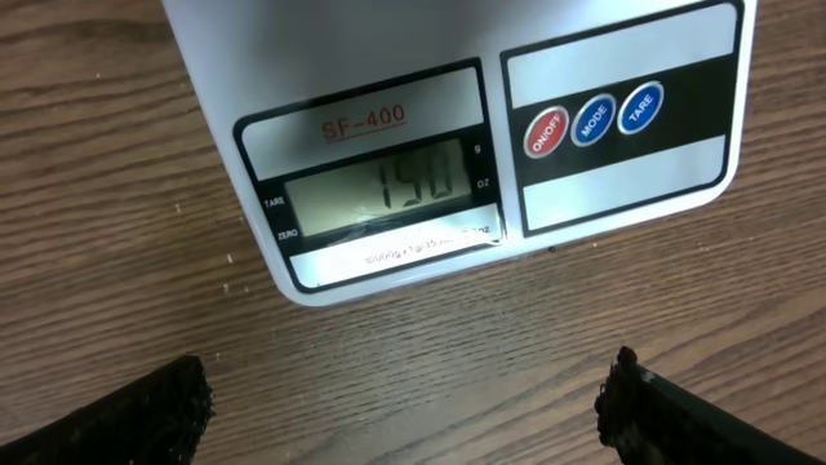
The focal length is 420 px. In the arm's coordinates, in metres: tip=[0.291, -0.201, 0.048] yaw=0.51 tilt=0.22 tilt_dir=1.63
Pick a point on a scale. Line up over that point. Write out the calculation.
Scale: at (452, 134)
Going straight down, the gripper lands at: (396, 286)
Gap right in the picture ≈ 0.014 m
Gap up in the picture ≈ 0.054 m
Picture right, in the arm's axes = (cos(yaw), sin(yaw)) = (cos(0.51), sin(0.51)) = (0.873, 0.488)
Picture up, in the arm's axes = (-sin(yaw), cos(yaw)) = (-0.488, 0.873)
Move = gap right · picture right + gap up · picture up = 0.014 · (0.873, 0.488) + 0.054 · (-0.488, 0.873) = (-0.014, 0.054) m
New position = tip + move = (0.291, -0.201) + (-0.014, 0.054) = (0.277, -0.147) m
Distance to move = √((-0.014)² + 0.054²) = 0.056 m
Lined up before the move (within 0.02 m)? 0.056 ≥ 0.02, so no
